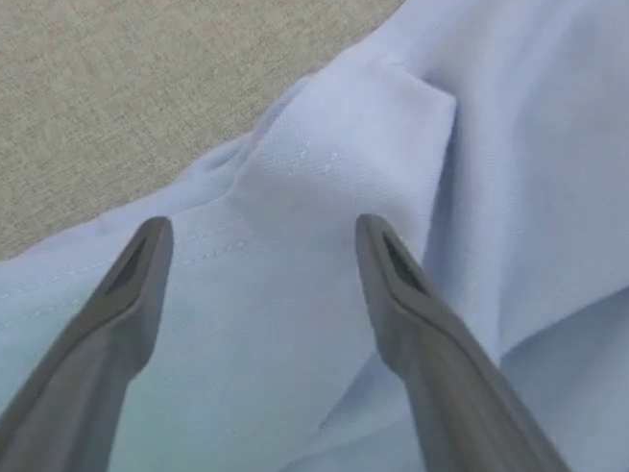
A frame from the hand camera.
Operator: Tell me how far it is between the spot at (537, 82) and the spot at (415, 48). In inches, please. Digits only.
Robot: 1.7
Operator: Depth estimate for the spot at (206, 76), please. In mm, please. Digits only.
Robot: 158
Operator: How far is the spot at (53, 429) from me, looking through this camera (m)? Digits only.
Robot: 0.059
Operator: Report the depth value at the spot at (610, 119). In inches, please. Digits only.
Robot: 6.6
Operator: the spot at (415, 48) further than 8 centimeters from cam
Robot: yes
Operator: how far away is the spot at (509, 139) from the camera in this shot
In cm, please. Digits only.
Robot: 15.9
